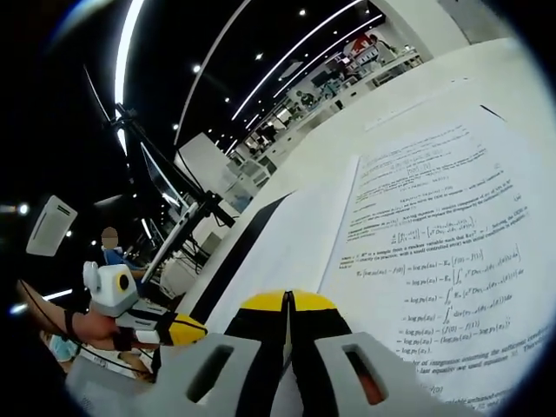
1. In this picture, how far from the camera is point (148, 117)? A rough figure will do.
Approximately 244 centimetres.
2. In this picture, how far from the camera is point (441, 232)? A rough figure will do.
Approximately 8 centimetres.
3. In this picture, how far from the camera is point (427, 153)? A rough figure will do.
Approximately 13 centimetres.
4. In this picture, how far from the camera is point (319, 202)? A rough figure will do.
Approximately 24 centimetres.
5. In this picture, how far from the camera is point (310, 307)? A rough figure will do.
Approximately 8 centimetres.
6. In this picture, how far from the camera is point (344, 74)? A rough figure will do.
Approximately 323 centimetres.
